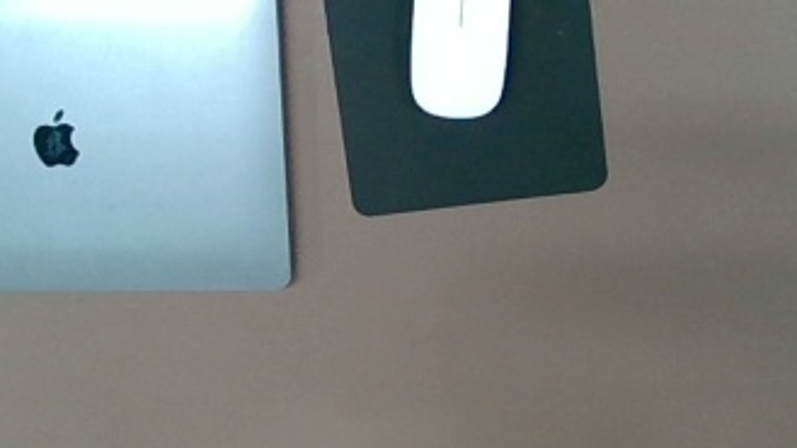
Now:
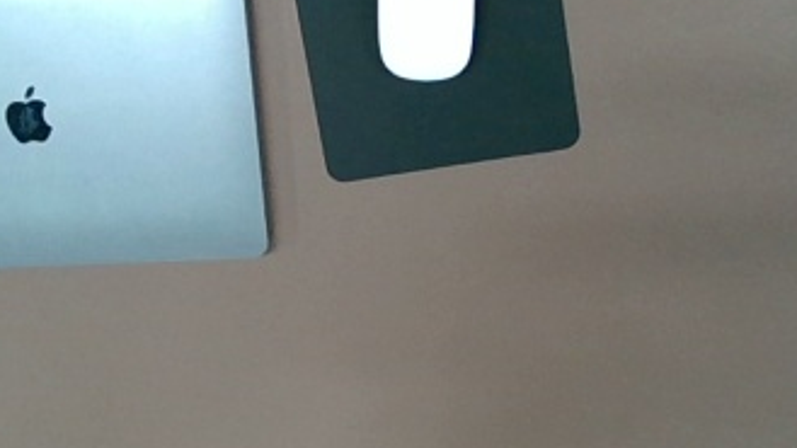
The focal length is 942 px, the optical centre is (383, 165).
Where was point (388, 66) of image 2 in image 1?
[419, 103]
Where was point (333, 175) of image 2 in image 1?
[358, 210]
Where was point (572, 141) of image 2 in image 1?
[599, 183]
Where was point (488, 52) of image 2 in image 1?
[519, 92]
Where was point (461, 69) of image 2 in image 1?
[491, 108]
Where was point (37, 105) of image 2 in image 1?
[65, 129]
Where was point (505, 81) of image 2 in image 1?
[534, 121]
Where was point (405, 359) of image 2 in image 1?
[424, 396]
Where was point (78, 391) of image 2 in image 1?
[92, 418]
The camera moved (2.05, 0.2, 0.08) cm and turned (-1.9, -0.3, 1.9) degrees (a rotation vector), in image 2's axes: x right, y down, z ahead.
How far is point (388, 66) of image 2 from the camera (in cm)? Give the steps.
In image 1: (419, 103)
Lens distortion: small
Corrected for the turn = (419, 103) rotated by (1.9, 0.3, -1.9) degrees = (421, 70)
Disparity in x = 421 - 388 = 33 px
Pixels from centre = 421 - 383 = 38 px
Depth = (focal length * move right - pixels from centre * move ahead) / disparity = (942 * 2.05 - 38 * 0.08) / 33 = (1931.1 - 3.04) / 33 = 1928.06 / 33 = 58.4 cm
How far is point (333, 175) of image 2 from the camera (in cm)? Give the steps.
In image 1: (358, 210)
Lens distortion: small
Corrected for the turn = (358, 210) rotated by (1.9, 0.3, -1.9) degrees = (364, 179)
Disparity in x = 364 - 333 = 31 px
Pixels from centre = 364 - 383 = -19 px
Depth = (focal length * move right - pixels from centre * move ahead) / disparity = (942 * 2.05 - (-19) * 0.08) / 31 = (1931.1 - (-1.52)) / 31 = 1932.62 / 31 = 62.3 cm
